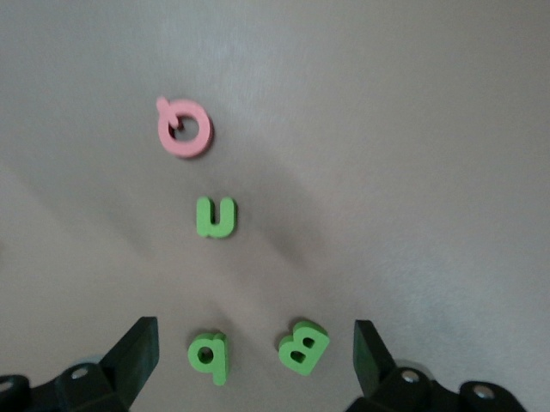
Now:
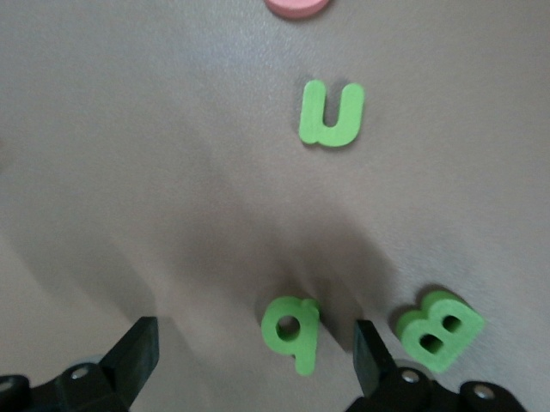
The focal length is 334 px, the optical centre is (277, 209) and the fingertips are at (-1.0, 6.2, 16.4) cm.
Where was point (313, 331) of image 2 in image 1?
[222, 355]
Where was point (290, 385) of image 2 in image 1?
[212, 394]
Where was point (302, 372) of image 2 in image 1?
[217, 383]
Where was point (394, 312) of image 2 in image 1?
[276, 337]
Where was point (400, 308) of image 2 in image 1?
[280, 334]
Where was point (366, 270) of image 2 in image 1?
[254, 311]
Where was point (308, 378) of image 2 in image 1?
[223, 387]
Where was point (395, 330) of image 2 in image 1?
[277, 349]
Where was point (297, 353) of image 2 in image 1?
[213, 371]
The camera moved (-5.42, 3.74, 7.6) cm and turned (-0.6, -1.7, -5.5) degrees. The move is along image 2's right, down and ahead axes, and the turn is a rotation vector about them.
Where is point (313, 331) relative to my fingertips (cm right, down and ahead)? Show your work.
Match in image 1: (222, 355)
Lens distortion: small
Without the rotation = (222, 355) rotated by (0.6, 1.7, 5.5) degrees = (219, 345)
Disparity in x = 219 - 313 = -94 px
Pixels from centre = 219 - 277 = -58 px
Depth = (focal length · move right - pixels from centre · move ahead) / disparity = (334 · (-5.42) - (-58) · 7.6) / (-94) = (-1810.28 - (-440.8)) / (-94) = -1369.48 / (-94) = 14.6 cm
Right of the camera = (x - centre x) · depth / focal length = (313 - 277) · 14.6 / 334 = 1.6 cm
Down from the camera = (y - centre y) · depth / focal length = (331 - 209) · 14.6 / 334 = 5.3 cm
From the fingertips = (right, down, depth) - fingertips = (1.6, 5.3, 14.6) - (-1.0, 6.2, 16.4) = (2.6, -0.9, -1.8) cm
Between the fingers? maybe
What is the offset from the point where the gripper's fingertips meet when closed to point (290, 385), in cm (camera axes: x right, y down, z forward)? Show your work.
Match in image 1: (212, 394)
Lens distortion: small
Without the rotation = (212, 394) rotated by (0.6, 1.7, 5.5) degrees = (206, 382)
Disparity in x = 206 - 290 = -84 px
Pixels from centre = 206 - 277 = -71 px
Depth = (focal length · move right - pixels from centre · move ahead) / disparity = (334 · (-5.42) - (-71) · 7.6) / (-84) = (-1810.28 - (-539.6)) / (-84) = -1270.68 / (-84) = 15.1 cm
Right of the camera = (x - centre x) · depth / focal length = (290 - 277) · 15.1 / 334 = 0.6 cm
Down from the camera = (y - centre y) · depth / focal length = (385 - 209) · 15.1 / 334 = 8.0 cm
From the fingertips = (right, down, depth) - fingertips = (0.6, 8.0, 15.1) - (-1.0, 6.2, 16.4) = (1.6, 1.8, -1.3) cm
Between the fingers? maybe
